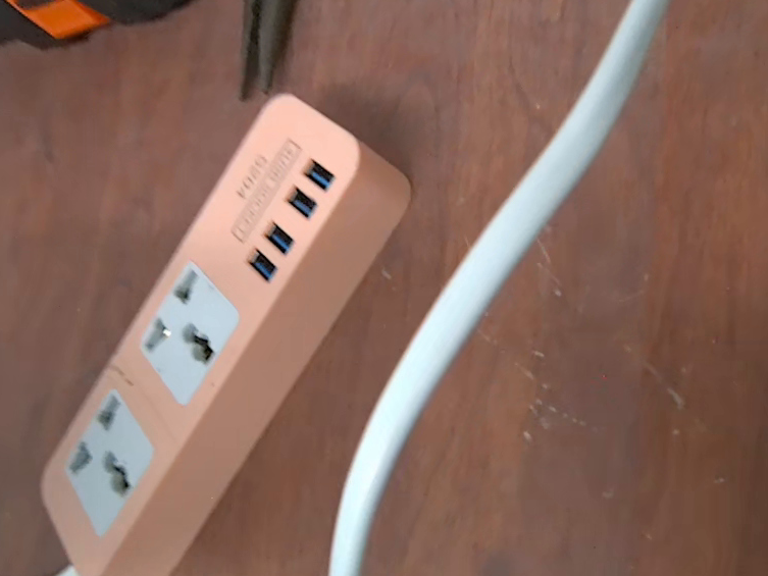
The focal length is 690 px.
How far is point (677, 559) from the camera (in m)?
0.16
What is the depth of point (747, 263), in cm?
16.2
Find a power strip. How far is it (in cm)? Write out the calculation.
Position in the image: (293, 225)
Edges: (74, 568), (350, 135)
Size in pixels = sqrt((350 - 74)^2 + (568 - 135)^2) = 513 px
True size: about 15.7 cm
Depth = focal length * true size / size in pixels = 690 * 15.7 / 513 = 21.1 cm
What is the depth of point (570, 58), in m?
0.20
